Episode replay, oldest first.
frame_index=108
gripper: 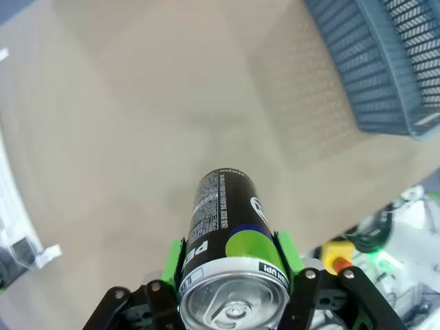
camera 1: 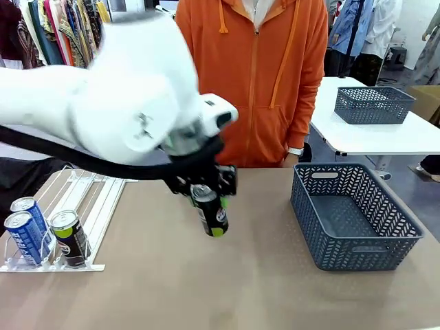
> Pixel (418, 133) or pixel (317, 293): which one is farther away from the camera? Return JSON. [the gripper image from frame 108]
{"value": "pixel (418, 133)"}
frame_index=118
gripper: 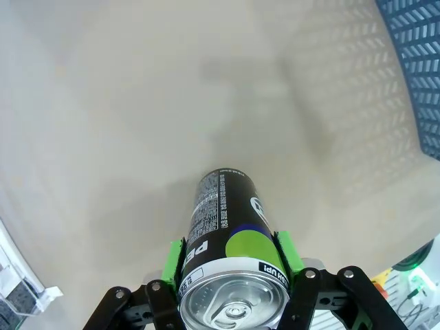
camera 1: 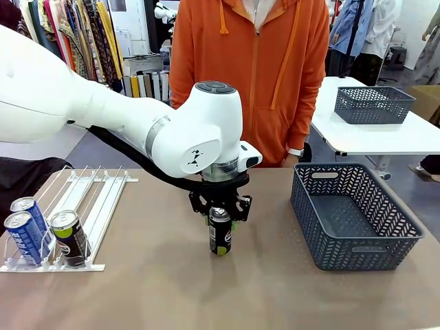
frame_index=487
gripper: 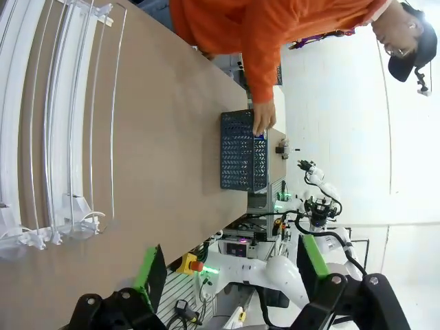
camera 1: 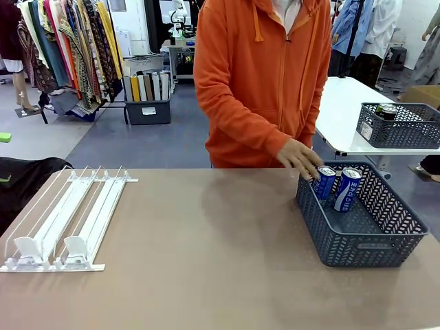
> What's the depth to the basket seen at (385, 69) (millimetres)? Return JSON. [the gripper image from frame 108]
{"value_mm": 251}
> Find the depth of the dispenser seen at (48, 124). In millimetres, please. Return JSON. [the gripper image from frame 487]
{"value_mm": 285}
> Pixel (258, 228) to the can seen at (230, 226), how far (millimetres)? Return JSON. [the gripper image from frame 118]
{"value_mm": 15}
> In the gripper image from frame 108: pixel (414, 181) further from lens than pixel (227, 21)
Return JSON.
{"value": true}
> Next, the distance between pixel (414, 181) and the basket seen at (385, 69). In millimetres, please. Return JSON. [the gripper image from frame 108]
{"value_mm": 275}
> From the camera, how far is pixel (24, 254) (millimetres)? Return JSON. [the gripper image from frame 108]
{"value_mm": 278}
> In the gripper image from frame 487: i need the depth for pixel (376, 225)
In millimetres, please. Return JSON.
{"value_mm": 3695}
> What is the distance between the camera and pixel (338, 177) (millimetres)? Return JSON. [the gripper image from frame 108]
{"value_mm": 375}
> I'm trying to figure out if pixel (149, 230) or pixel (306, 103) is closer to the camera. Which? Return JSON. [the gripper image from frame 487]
{"value": "pixel (149, 230)"}
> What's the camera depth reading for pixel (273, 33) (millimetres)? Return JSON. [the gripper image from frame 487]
{"value_mm": 528}
